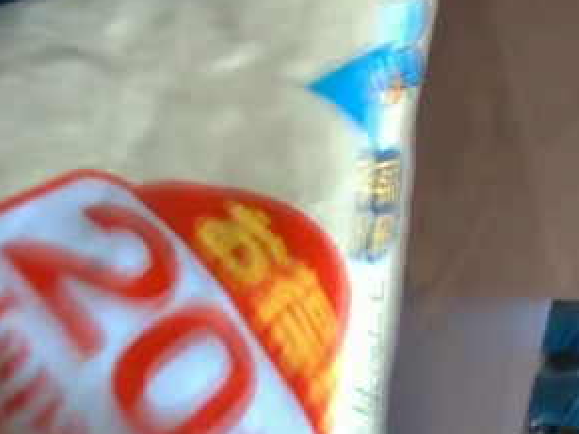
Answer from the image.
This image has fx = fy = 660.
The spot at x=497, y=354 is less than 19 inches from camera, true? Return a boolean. false
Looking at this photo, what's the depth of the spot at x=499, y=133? 27.4 inches from the camera.
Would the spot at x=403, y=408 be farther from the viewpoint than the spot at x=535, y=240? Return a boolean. false
